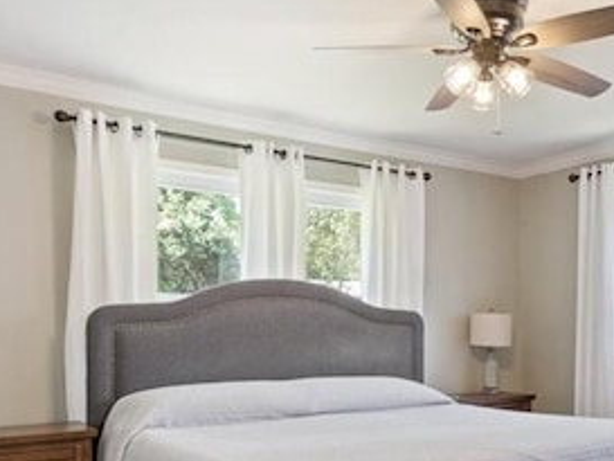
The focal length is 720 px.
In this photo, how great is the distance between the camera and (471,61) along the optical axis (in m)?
2.74

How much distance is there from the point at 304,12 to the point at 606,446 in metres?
2.15

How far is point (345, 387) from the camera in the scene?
404 cm

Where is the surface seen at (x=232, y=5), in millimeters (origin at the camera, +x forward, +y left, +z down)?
(3199, 267, -894)

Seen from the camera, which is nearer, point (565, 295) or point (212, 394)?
point (212, 394)

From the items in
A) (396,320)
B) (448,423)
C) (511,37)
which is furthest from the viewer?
(396,320)

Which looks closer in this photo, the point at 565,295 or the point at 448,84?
the point at 448,84

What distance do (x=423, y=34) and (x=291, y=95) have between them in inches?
44.2

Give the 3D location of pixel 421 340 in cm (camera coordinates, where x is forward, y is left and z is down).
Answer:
(488, -79, 76)

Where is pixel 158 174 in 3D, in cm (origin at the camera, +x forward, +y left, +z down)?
(444, 80, -30)

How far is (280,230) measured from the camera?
181 inches

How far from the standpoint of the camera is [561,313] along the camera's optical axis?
521cm

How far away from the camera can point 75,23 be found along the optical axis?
3.51 metres

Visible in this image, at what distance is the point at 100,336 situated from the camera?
399 centimetres

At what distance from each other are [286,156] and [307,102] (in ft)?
1.46

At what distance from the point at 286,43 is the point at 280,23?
0.22m

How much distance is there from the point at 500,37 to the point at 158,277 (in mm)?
2493

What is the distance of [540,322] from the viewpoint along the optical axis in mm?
5382

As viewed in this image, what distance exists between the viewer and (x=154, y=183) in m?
4.32

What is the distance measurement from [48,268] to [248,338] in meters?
1.08

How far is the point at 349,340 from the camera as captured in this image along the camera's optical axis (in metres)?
4.59

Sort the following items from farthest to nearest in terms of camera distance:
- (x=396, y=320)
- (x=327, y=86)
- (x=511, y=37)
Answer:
(x=396, y=320), (x=327, y=86), (x=511, y=37)

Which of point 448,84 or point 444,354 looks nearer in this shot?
point 448,84
